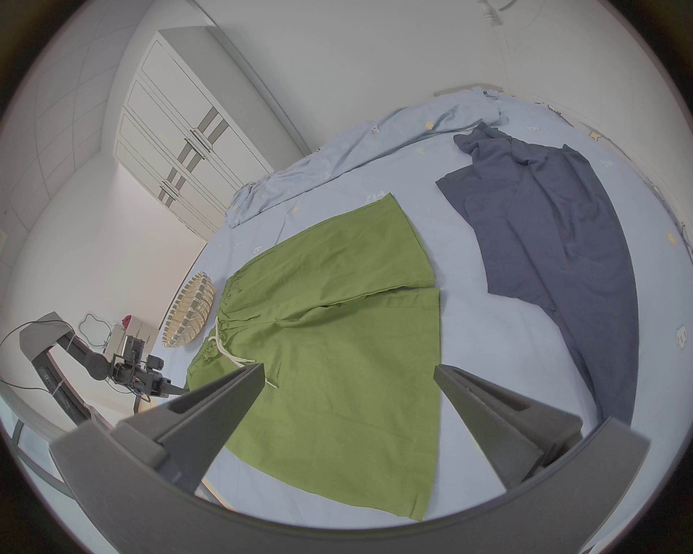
Question: Find the distance between the surface at (248, 128) and the camera. Use inches.
Answer: 38.6 in

Question: depth check: the surface at (404, 345) beyond the surface at (371, 249)?
Answer: no

Question: Say the depth of the surface at (492, 251). Use inches.
Answer: 8.3 in

Question: How far apart, point to point, are the surface at (371, 249) and the surface at (197, 246) (inches)?
Answer: 157.2 in

